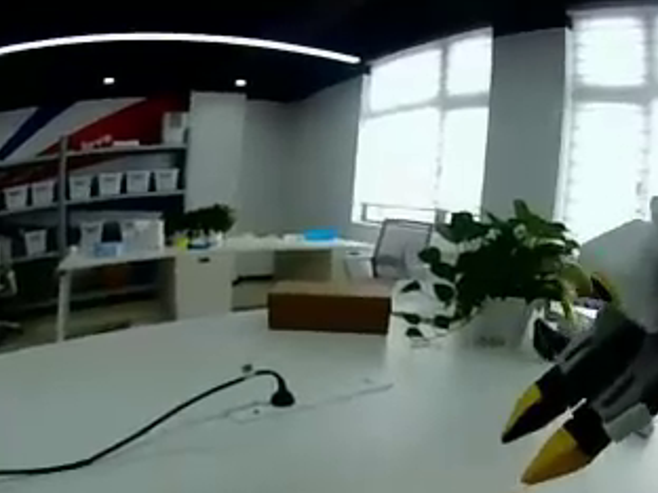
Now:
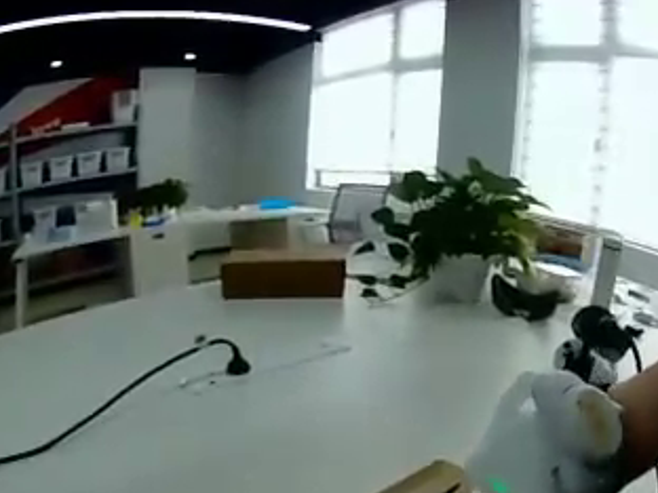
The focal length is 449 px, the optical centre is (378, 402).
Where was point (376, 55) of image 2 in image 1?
[424, 91]
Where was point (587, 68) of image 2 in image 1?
[629, 109]
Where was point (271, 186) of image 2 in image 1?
[317, 217]
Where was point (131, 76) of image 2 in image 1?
[183, 99]
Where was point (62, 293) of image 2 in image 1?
[105, 309]
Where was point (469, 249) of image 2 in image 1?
[513, 293]
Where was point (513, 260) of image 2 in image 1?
[555, 304]
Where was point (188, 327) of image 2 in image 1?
[233, 355]
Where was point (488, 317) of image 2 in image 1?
[528, 361]
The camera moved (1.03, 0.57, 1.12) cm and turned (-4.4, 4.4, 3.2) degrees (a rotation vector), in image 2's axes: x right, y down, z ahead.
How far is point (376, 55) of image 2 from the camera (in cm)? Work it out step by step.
Match in image 1: (424, 91)
Lens distortion: too large to triangulate
Estimated depth ≈ 309.0 cm
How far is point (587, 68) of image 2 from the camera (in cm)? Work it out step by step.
Match in image 1: (629, 109)
Lens distortion: too large to triangulate
Estimated depth ≈ 186.6 cm
